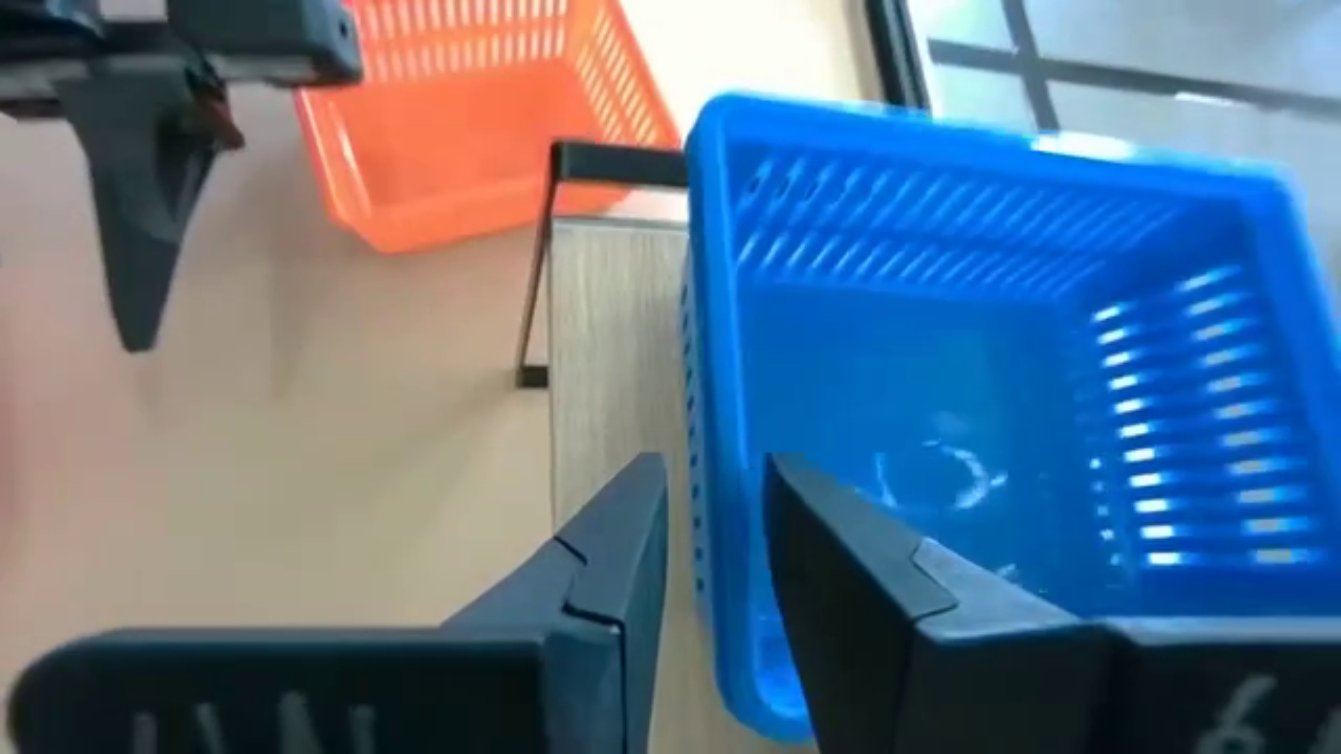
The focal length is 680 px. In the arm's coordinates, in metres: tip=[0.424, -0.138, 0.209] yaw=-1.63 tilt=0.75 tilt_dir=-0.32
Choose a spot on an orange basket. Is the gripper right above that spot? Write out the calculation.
Orange basket: pixel (499, 76)
Spot straight below the gripper: (730, 497)
Error right in the image ≈ -0.059 m
Error up in the image ≈ 0.254 m
Image right, in the arm's axes = (cos(yaw), sin(yaw)) = (cos(-1.63), sin(-1.63)) = (-0.059, -0.998)
Image up, in the arm's axes = (-sin(yaw), cos(yaw)) = (0.998, -0.059)
Move = error right * image right + error up * image up = -0.059 * (-0.059, -0.998) + 0.254 * (0.998, -0.059) = (0.257, 0.044) m
Target = tip + move = (0.424, -0.138) + (0.257, 0.044) = (0.681, -0.094) m
Distance to move = sqrt(0.257^2 + 0.044^2) = 0.261 m
Lined up (within 0.02 m)? 0.261 >= 0.02, so no
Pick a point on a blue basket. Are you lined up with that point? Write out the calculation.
Blue basket: pixel (1008, 321)
Spot straight below the gripper: (730, 497)
Error right in the image ≈ 0.099 m
Error up in the image ≈ 0.064 m
Image right, in the arm's axes = (cos(yaw), sin(yaw)) = (cos(-1.63), sin(-1.63)) = (-0.059, -0.998)
Image up, in the arm's axes = (-sin(yaw), cos(yaw)) = (0.998, -0.059)
Move = error right * image right + error up * image up = 0.099 * (-0.059, -0.998) + 0.064 * (0.998, -0.059) = (0.058, -0.103) m
Target = tip + move = (0.424, -0.138) + (0.058, -0.103) = (0.482, -0.241) m
Distance to move = sqrt(0.058^2 + (-0.103)^2) = 0.118 m
Lined up (within 0.02 m)? 0.118 >= 0.02, so no
